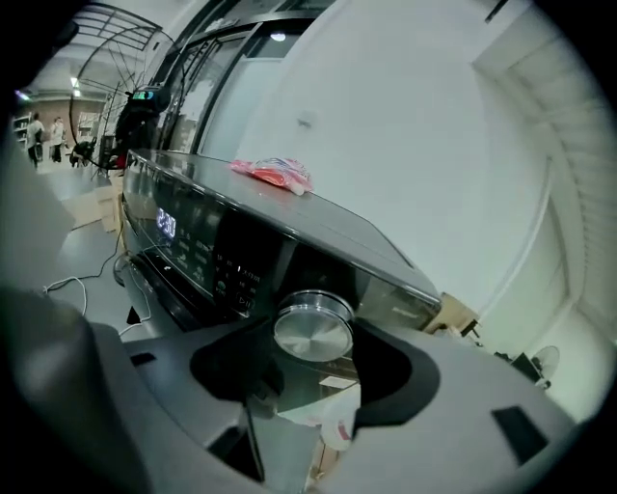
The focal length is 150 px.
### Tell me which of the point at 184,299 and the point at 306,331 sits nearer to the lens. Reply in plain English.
Looks like the point at 306,331.

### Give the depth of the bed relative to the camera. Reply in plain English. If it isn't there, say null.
null

